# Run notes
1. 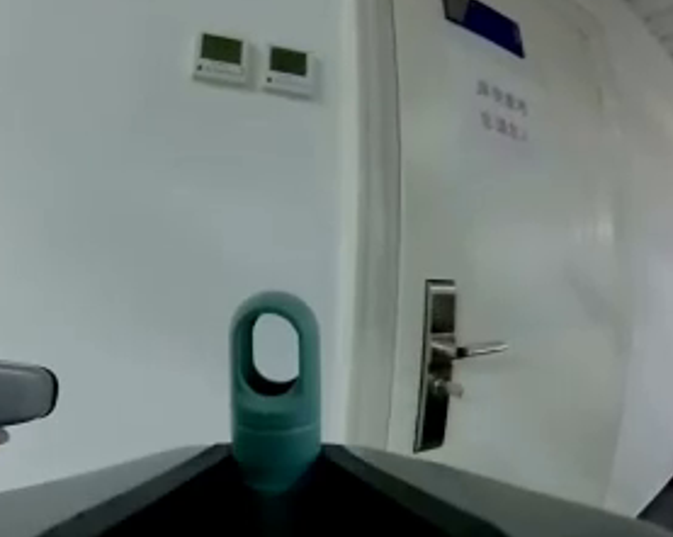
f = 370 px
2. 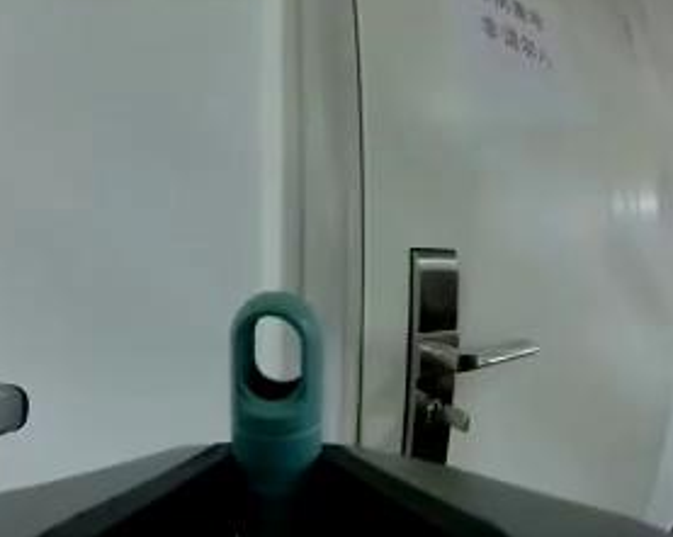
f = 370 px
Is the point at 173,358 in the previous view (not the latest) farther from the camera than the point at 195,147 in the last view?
yes

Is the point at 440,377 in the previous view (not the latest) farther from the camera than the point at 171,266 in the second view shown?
yes

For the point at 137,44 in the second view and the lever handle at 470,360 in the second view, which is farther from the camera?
the lever handle at 470,360 in the second view

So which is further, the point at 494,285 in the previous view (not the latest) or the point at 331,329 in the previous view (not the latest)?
the point at 494,285 in the previous view (not the latest)

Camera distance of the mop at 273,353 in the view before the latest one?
approximately 545 mm

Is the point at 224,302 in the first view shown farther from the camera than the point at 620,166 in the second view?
no

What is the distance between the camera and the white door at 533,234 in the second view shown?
approximately 553 mm

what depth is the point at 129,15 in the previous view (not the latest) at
approximately 443 mm

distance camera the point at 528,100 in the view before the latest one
approximately 861 mm

